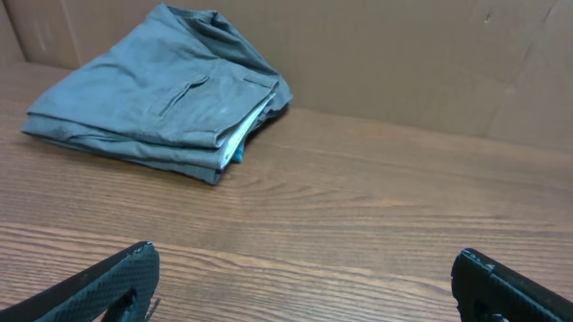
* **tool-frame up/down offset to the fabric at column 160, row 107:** down: 0.054 metres
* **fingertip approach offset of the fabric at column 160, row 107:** 0.311 metres
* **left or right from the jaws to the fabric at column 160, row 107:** left
